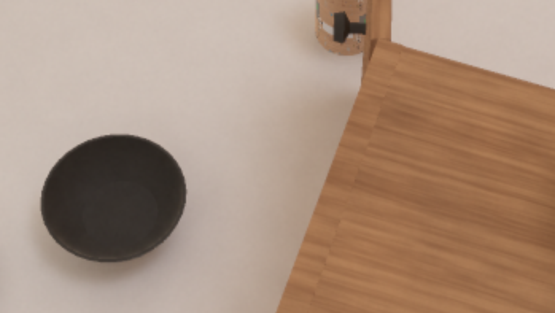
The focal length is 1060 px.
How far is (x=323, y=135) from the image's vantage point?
103.2 cm

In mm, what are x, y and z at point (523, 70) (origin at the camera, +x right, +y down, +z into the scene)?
(251, -88, 1063)

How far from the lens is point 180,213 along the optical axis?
95.1 cm

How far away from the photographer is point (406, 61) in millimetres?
715

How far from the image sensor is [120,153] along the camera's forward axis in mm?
1002

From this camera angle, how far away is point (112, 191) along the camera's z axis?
1004 millimetres

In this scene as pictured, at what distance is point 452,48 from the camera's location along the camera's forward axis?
1.078 metres

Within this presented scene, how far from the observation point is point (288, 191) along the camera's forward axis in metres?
1.004

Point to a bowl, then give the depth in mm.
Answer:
[113,197], 1001 mm

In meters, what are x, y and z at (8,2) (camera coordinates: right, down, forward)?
(-0.274, -0.157, 1.118)

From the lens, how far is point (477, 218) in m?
0.657
